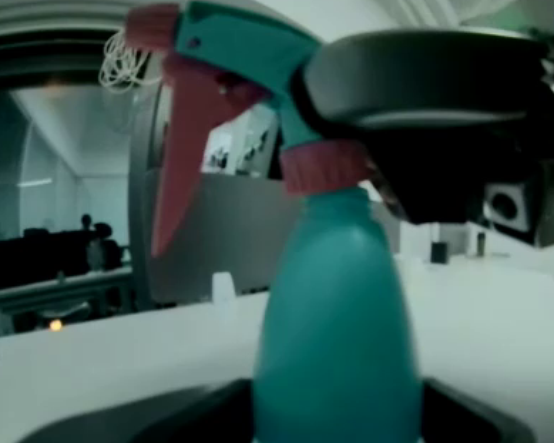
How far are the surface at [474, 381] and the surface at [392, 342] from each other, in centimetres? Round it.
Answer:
17 centimetres.
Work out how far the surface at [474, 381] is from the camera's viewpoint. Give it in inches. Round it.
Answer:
4 inches.
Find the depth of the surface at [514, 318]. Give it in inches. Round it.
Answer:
7 inches.
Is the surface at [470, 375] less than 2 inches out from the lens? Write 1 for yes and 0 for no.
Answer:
0
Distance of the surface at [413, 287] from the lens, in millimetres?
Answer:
422 millimetres.
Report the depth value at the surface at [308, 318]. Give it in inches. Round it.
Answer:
2 inches.
